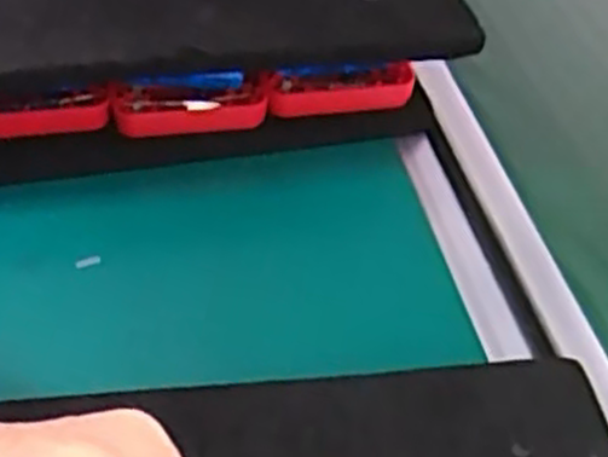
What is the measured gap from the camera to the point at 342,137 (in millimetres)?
392

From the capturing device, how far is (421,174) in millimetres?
398

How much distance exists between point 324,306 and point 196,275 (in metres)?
0.06

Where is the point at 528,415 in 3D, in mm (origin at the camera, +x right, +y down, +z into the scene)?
(67, 56, 295)

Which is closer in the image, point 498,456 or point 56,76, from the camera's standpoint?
point 498,456

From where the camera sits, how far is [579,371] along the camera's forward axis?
0.31 m

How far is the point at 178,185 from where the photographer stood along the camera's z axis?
14.94 inches

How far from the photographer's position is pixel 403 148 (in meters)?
0.40

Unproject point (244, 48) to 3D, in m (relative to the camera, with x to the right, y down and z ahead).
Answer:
(-0.022, -0.066, 0.340)

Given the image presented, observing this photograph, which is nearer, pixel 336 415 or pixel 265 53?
pixel 336 415

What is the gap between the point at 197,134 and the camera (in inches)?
14.63

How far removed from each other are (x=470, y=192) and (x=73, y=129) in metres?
0.16

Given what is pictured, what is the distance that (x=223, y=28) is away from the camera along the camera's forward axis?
0.35 m

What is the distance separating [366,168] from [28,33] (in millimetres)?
147

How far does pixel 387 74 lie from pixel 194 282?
116 mm

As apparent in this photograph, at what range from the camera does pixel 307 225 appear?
0.39 meters

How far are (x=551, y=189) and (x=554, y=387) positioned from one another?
12.5 centimetres

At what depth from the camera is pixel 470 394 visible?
30.1 centimetres

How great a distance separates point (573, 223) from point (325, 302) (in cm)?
10.6

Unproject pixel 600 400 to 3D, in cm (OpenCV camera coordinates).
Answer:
(8.9, 5.2, 30.0)

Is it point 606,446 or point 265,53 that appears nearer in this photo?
point 606,446
